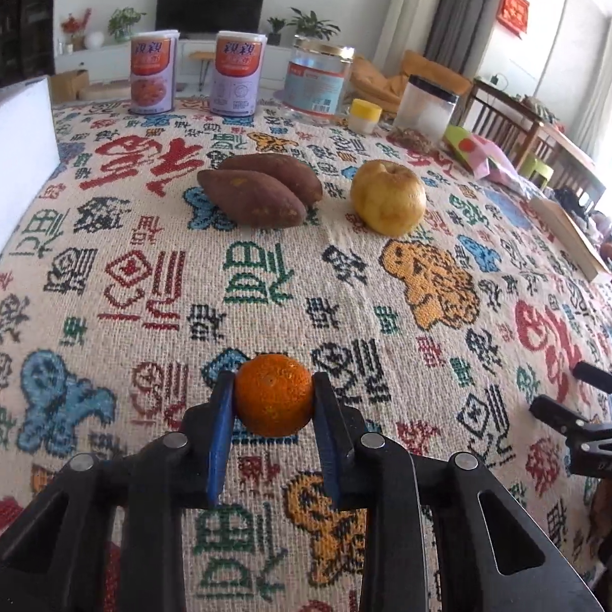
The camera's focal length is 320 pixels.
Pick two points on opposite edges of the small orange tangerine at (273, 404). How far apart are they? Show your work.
Actual size: about 3.1 cm
Endpoints: (273, 353), (273, 438)
Apparent size = 438 - 353 = 85 px
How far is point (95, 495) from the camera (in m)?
0.053
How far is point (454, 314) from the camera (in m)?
0.207
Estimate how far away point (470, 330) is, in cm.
19.9
